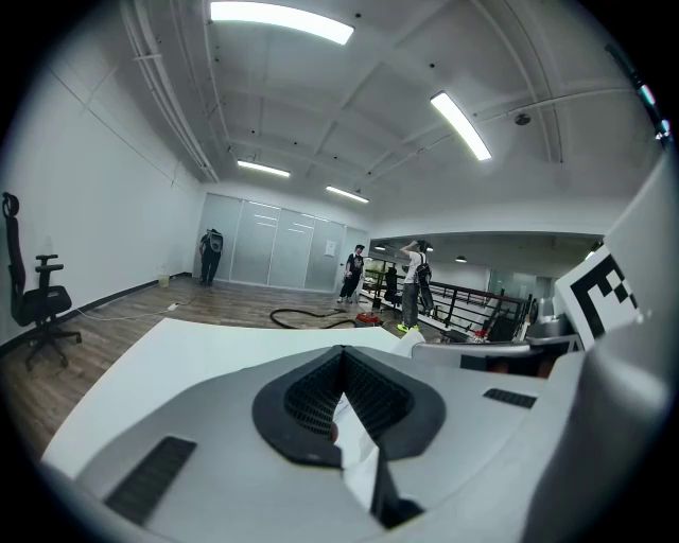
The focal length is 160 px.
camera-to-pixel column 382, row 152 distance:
3.04 m
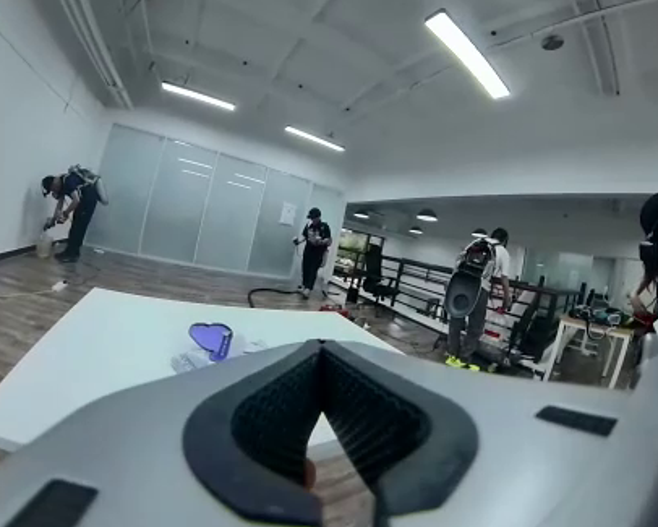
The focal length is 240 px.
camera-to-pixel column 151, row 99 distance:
3.27 m
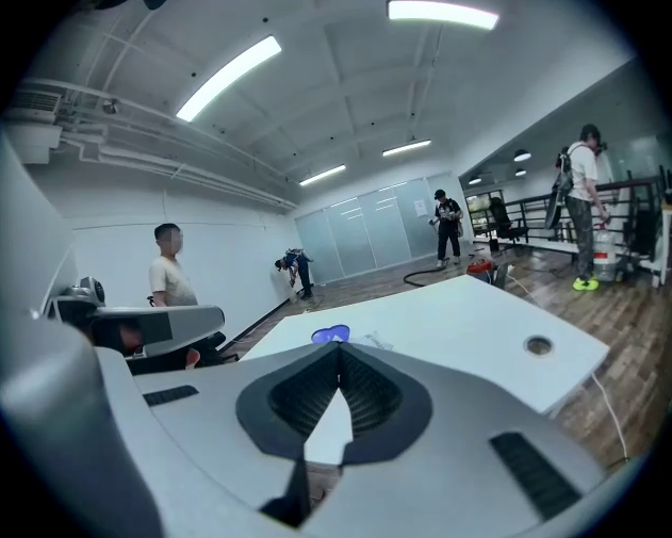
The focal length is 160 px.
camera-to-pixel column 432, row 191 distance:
3.80 m
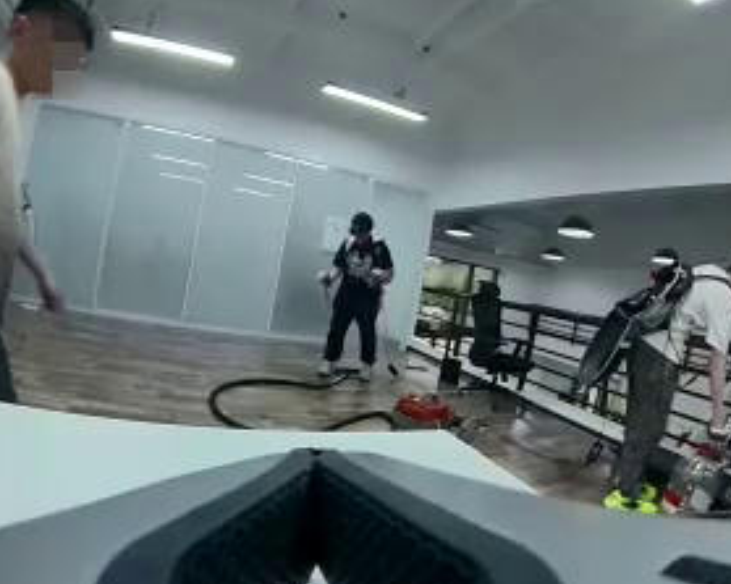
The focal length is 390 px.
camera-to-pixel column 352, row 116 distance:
4.79 m
